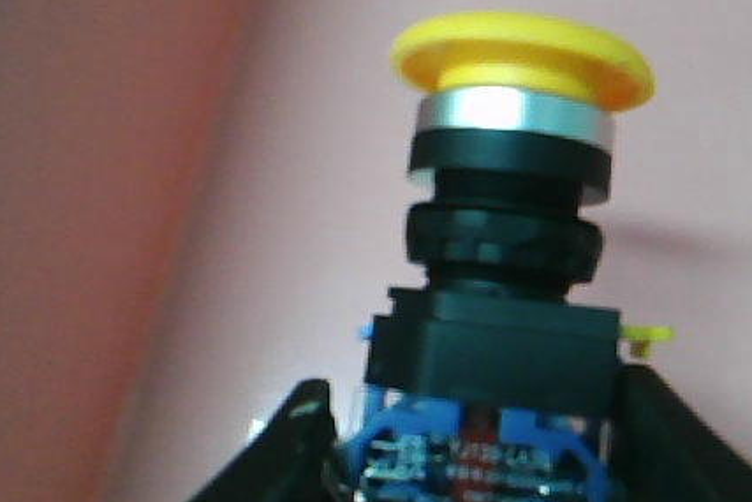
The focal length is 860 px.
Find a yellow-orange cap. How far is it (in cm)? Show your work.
Pixel: (530, 51)
Endpoints: (394, 44), (648, 69)
Span in the image = √((648 − 394)² + (69 − 44)²) = 255 px
Physical span ≈ 3.3 cm
Distance from the camera = focal length × physical span ÷ span in the image = 860 × 3.3 ÷ 255 = 11.1 cm
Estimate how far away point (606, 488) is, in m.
0.100
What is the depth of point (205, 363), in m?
0.217
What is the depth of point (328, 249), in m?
0.223
